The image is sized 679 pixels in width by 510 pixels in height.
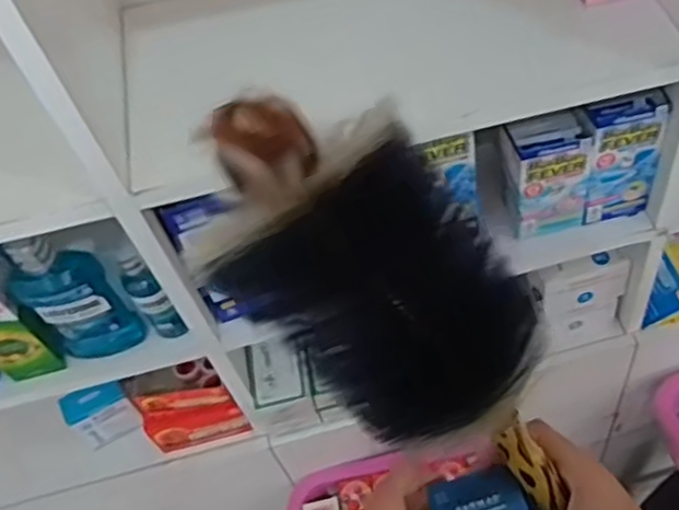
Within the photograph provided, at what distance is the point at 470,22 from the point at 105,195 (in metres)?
0.37

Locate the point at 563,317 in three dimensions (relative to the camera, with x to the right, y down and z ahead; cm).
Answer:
(29.4, 8.2, 91.4)

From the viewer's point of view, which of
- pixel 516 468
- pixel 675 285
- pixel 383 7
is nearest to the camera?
pixel 516 468

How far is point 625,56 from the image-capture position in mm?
643

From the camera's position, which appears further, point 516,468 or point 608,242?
point 608,242

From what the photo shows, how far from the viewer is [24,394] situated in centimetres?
80.5

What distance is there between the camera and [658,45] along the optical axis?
62.3cm

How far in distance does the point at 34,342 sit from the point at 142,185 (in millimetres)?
221

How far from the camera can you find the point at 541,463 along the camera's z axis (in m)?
0.42

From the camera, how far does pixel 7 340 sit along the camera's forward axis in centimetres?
71.8

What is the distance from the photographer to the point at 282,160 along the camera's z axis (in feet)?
1.12

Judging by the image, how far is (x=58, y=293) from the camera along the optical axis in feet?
2.22

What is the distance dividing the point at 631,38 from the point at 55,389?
2.212ft

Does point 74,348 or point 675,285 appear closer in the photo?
point 74,348

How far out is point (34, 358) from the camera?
2.422 feet

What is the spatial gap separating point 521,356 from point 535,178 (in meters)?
0.36

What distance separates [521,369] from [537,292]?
20.62 inches

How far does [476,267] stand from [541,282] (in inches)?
20.42

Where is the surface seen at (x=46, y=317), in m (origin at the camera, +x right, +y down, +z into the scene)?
(-0.257, 0.059, 0.706)

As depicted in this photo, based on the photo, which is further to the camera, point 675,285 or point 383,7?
point 675,285

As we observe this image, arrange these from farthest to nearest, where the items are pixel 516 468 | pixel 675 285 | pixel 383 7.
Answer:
pixel 675 285
pixel 383 7
pixel 516 468

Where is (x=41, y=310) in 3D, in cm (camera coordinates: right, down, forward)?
(-25.9, 5.2, 70.0)

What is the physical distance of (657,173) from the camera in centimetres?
72.2
